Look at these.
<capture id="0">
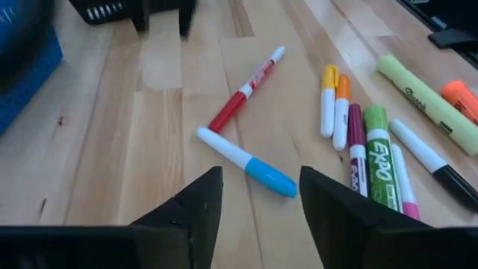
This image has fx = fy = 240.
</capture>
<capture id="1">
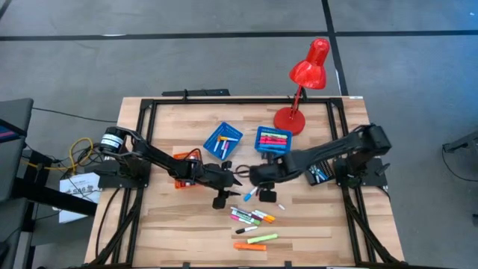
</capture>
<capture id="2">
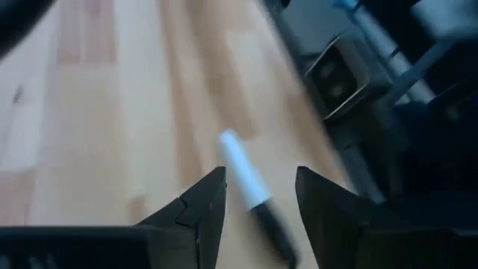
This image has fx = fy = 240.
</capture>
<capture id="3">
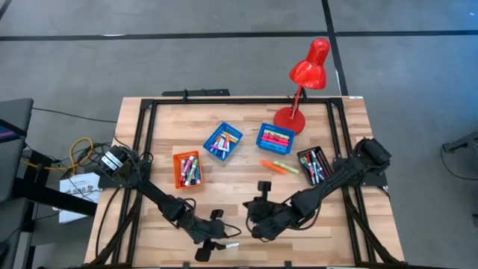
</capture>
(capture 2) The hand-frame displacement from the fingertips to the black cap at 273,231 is 0.4 inches to the right, 1.7 inches down and 0.6 inches forward.
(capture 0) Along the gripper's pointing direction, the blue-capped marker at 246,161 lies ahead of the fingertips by 2.3 inches.
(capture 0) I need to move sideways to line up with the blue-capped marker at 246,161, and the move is 0.2 inches to the left.
